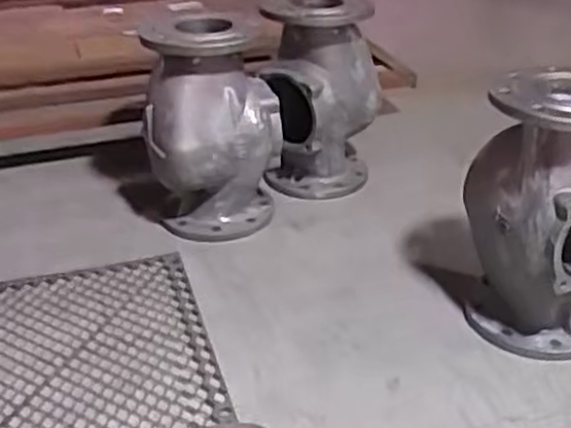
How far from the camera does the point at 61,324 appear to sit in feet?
3.800

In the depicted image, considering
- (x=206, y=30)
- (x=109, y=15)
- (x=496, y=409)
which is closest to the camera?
(x=496, y=409)

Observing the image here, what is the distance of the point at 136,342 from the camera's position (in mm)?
1108

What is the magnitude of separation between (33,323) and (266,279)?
37.9cm

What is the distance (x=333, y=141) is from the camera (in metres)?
1.459

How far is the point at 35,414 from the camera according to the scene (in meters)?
0.987

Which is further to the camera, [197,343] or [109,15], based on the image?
[109,15]

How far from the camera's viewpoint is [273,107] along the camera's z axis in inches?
50.60

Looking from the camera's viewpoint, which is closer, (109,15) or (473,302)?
(473,302)

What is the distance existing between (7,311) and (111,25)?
112.3cm

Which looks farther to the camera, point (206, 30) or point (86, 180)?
point (86, 180)

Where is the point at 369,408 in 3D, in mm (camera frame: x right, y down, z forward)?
(110, 253, 963)

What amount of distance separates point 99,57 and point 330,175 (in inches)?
29.23

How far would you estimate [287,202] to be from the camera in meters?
1.487

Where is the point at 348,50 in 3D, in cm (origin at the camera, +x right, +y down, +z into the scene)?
(11.5, -29.8, 135.7)

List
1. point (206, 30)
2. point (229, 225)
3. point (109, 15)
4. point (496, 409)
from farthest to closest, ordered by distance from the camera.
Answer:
point (109, 15), point (229, 225), point (206, 30), point (496, 409)

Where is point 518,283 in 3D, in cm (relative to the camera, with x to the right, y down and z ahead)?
(31.5, 9.4, 99.6)

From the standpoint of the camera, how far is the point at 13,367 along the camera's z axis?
3.530ft

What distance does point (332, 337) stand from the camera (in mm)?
1067

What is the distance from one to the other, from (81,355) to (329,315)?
0.369 meters

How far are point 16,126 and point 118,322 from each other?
26.67 inches

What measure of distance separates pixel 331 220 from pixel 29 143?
2.333 feet

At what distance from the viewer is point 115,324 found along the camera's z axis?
1.149m
